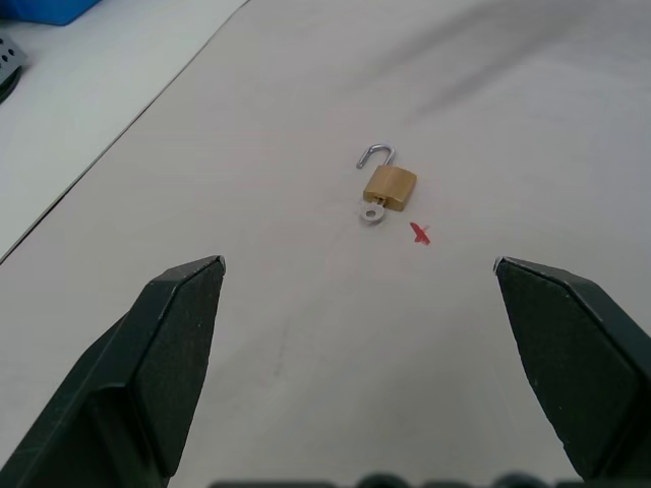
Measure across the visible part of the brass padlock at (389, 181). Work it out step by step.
Real span: about 2.8 cm
Edges: (367, 184), (416, 178)
Span in the image = sqrt((416 - 367)^2 + (184 - 178)^2) = 49 px
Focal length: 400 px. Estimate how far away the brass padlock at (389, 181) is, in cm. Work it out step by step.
Distance from the camera = focal length * real span / span in the image = 400 * 2.8 / 49 = 22.9 cm
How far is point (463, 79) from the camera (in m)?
0.28
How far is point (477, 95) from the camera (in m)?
0.27
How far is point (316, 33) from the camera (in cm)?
34.3
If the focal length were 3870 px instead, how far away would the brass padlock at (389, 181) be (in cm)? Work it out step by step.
Distance from the camera = focal length * real span / span in the image = 3870 * 2.8 / 49 = 221.1 cm
